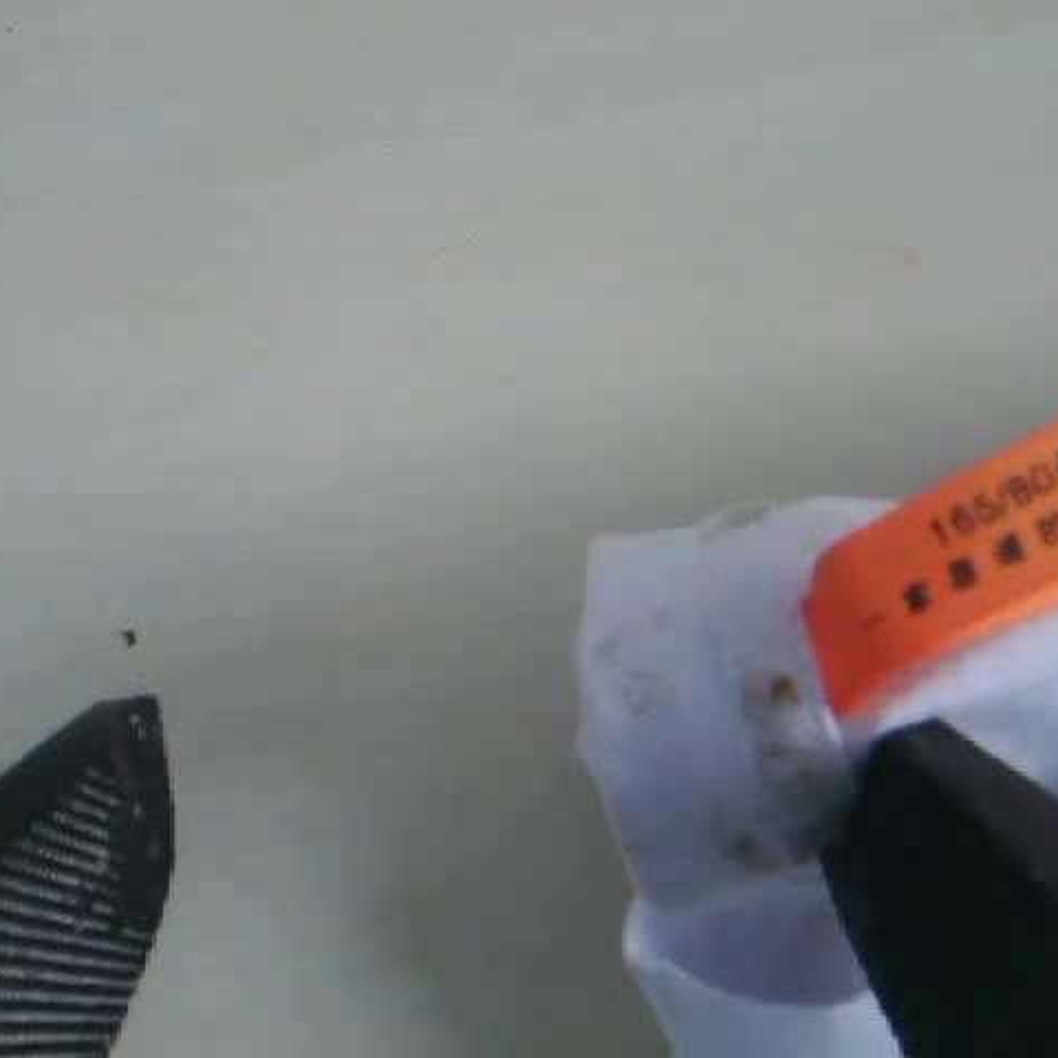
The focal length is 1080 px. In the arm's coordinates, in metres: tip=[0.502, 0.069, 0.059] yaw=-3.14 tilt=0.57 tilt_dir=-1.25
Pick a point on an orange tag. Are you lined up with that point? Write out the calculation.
Orange tag: pixel (1010, 554)
Where the gripper would land: (576, 730)
Gap right in the picture ≈ 0.047 m
Gap up in the picture ≈ 0.021 m
Picture right, in the arm's axes = (cos(yaw), sin(yaw)) = (cos(-3.14), sin(-3.14)) = (-1.000, -0.002)
Picture up, in the arm's axes = (-sin(yaw), cos(yaw)) = (0.002, -1.000)
Move = gap right × picture right + gap up × picture up = 0.047 × (-1.000, -0.002) + 0.021 × (0.002, -1.000) = (-0.047, -0.021) m
Goal = tip + move = (0.502, 0.069) + (-0.047, -0.021) = (0.455, 0.048) m
Distance to move = √((-0.047)² + (-0.021)²) = 0.051 m
Lined up (within 0.02 m)? 0.051 ≥ 0.02, so no
